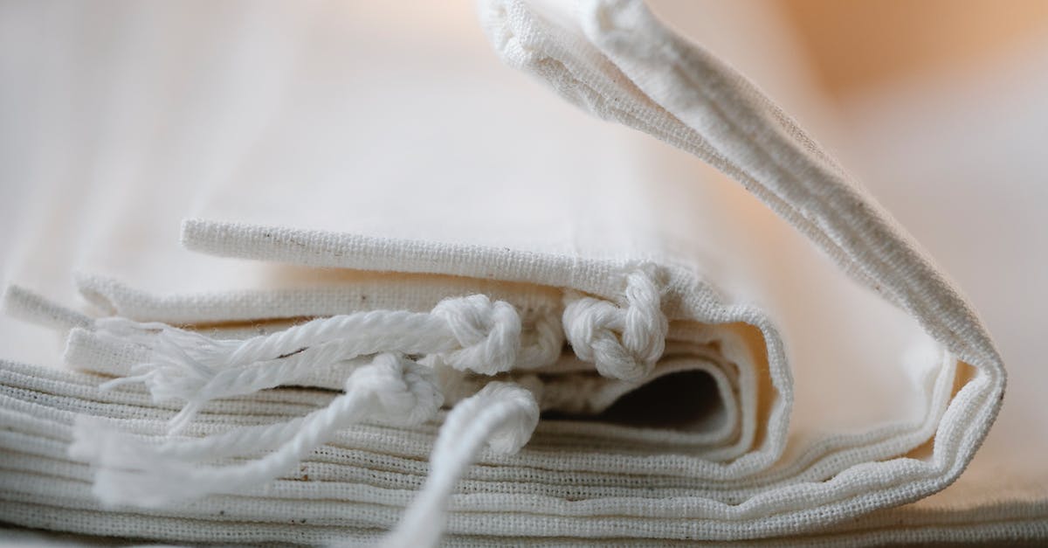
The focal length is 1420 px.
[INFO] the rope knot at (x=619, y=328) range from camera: 16 centimeters
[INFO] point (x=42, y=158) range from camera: 21 centimeters
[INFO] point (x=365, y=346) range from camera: 16 centimeters
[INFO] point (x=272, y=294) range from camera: 17 centimeters
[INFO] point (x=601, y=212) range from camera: 18 centimeters
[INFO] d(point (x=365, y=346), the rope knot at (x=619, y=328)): 3 centimeters
